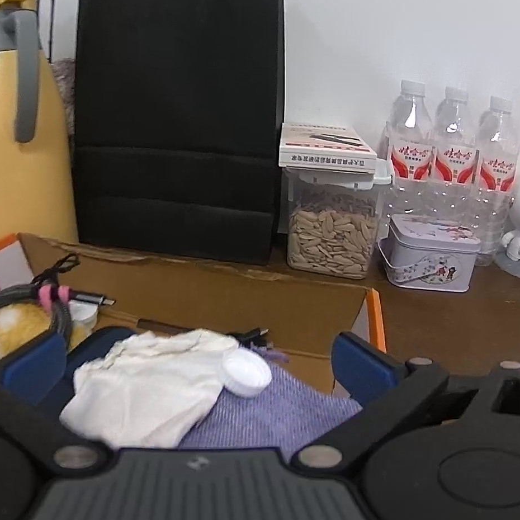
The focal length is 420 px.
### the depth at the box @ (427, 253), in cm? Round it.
41cm

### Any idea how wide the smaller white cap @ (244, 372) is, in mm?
28mm

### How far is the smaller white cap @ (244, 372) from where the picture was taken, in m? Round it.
0.21m

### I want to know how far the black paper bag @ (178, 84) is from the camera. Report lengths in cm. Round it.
45cm

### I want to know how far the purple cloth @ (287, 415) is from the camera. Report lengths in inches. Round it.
8in

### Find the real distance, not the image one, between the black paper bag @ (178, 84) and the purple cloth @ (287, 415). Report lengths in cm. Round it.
37cm

